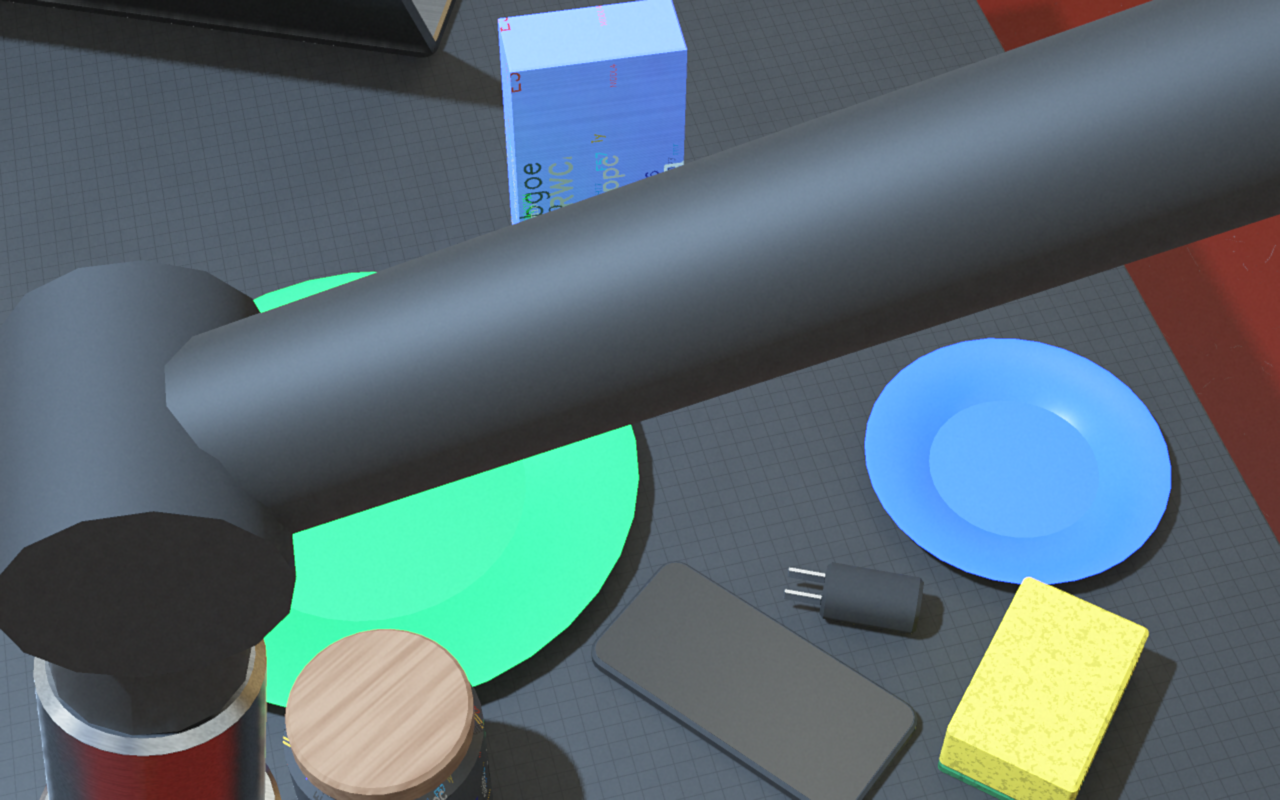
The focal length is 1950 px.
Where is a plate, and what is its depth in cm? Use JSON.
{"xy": [1017, 461], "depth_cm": 99.6}
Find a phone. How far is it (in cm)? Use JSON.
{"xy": [753, 687], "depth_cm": 91.0}
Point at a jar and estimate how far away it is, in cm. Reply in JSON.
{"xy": [386, 723], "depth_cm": 79.5}
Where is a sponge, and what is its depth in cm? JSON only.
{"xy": [1042, 697], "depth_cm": 87.5}
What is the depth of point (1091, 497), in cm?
98.3
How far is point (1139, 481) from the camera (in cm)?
98.0
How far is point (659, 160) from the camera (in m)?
0.98
